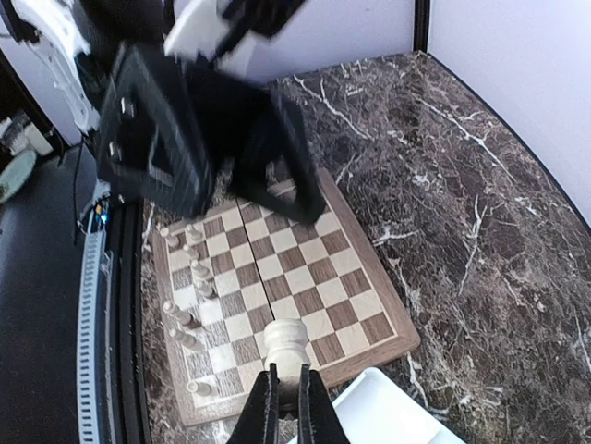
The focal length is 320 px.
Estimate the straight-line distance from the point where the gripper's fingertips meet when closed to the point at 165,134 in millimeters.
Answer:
94

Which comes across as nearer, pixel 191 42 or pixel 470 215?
pixel 191 42

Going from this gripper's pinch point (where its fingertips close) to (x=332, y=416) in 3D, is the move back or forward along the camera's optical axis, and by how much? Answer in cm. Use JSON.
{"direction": "back", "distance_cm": 2.7}

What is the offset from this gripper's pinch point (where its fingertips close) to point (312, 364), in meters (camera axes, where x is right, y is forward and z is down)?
(0.027, 0.225, 0.101)

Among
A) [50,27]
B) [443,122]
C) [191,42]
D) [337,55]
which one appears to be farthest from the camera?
[337,55]

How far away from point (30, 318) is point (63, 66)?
17.20 inches

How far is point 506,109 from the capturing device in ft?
1.678

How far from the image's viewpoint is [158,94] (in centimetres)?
10.3

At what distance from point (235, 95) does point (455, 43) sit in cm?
70.0

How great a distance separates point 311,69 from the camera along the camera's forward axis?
2.466 ft

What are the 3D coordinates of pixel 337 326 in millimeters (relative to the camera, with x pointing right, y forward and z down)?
(56, 338, 116)

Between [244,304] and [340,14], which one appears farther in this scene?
[340,14]

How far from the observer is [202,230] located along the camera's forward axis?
1.458 ft

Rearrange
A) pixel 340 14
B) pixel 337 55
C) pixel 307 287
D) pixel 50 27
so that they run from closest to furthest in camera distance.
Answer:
pixel 50 27 < pixel 307 287 < pixel 340 14 < pixel 337 55

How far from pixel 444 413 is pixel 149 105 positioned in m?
0.385

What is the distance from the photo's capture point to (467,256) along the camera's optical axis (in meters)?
0.379

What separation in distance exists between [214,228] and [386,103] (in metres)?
0.412

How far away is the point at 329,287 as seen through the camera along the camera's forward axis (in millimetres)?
367

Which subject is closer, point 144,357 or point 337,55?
point 144,357

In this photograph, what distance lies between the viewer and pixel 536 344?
0.293 m

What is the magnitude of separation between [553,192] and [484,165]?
13.8 centimetres

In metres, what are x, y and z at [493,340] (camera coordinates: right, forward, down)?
(0.252, 0.311, 0.144)

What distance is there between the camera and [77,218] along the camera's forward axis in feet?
1.794

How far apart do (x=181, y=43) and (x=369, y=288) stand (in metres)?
0.314

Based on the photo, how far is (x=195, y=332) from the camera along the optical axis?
36.1cm

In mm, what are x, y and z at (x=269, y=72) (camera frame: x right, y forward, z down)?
(-44, 727, -372)

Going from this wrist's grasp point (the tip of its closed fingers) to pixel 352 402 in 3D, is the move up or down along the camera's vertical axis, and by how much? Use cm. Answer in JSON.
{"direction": "down", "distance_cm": 14.5}
